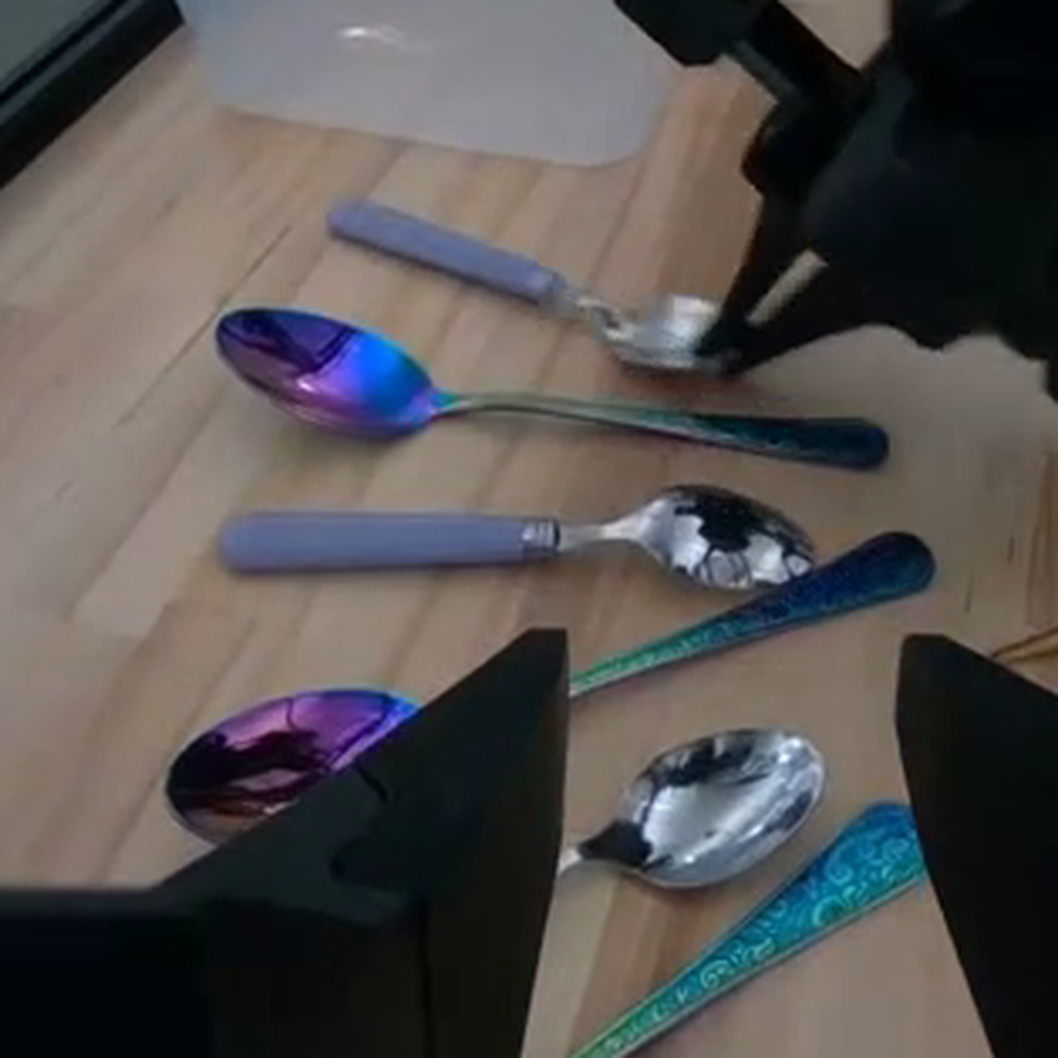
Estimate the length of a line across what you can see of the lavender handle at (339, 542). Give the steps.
True span ≈ 9.2 cm
Edge pixels: (220, 542), (550, 542)
Apparent span = 550 - 220 = 330 px
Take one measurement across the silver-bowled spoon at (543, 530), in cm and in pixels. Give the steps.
True span ≈ 16.4 cm
Edge pixels: (231, 520), (810, 540)
Apparent span = √((810 - 231)² + (540 - 520)²) = 579 px
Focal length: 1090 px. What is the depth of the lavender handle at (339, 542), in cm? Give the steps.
Depth = focal length · true span / apparent span = 1090 · 9.2 / 330 = 30.4 cm
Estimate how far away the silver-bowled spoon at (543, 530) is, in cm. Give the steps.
Depth = focal length · true span / apparent span = 1090 · 16.4 / 579 = 30.9 cm
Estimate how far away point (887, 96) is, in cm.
25.0
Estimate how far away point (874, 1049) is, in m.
0.233
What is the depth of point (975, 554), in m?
0.317
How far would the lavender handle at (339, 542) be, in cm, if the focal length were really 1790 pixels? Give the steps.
Depth = focal length · true span / apparent span = 1790 · 9.2 / 330 = 49.9 cm
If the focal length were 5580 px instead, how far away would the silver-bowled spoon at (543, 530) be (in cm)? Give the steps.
Depth = focal length · true span / apparent span = 5580 · 16.4 / 579 = 158.1 cm
